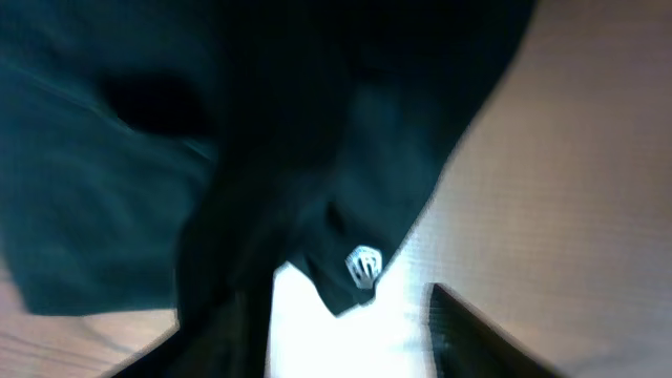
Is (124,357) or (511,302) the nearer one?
(511,302)

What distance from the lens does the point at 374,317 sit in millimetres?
213

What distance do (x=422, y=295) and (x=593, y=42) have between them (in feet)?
0.490

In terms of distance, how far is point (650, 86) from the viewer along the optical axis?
0.470 ft

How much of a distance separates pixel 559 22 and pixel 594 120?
4.7cm

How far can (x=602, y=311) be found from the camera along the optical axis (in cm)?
19.2

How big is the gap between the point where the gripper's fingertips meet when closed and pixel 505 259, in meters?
0.131

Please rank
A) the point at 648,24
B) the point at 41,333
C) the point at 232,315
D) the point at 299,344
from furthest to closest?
the point at 41,333 > the point at 299,344 > the point at 648,24 > the point at 232,315

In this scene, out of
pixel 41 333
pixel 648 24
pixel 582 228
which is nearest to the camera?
pixel 648 24

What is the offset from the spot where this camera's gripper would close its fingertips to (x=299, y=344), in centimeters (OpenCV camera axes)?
(-2.2, 7.3, 13.7)

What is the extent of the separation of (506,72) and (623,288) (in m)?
0.139

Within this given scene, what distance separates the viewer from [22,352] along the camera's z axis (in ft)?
0.896

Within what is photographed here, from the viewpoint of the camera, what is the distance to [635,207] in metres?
0.165

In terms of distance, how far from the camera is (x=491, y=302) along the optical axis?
19.8cm

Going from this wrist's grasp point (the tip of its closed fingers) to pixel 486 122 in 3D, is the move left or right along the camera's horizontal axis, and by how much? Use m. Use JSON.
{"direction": "right", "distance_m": 0.072}

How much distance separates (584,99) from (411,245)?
106 mm

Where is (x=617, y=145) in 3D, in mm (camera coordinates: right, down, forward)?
(131, -19, 155)

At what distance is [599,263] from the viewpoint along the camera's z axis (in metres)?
0.180

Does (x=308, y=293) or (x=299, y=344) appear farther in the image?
(x=299, y=344)

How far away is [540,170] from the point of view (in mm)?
164

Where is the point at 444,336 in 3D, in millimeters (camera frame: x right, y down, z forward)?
(25, 34, 77)

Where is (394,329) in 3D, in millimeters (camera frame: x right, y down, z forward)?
(39, 90, 215)

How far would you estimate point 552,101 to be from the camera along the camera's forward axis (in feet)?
0.493

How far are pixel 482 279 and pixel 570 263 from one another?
1.81 inches

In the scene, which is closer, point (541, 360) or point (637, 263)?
point (637, 263)

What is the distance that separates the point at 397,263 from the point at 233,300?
127mm

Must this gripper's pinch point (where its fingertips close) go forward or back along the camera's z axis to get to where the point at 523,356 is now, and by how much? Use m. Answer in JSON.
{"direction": "back", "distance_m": 0.037}
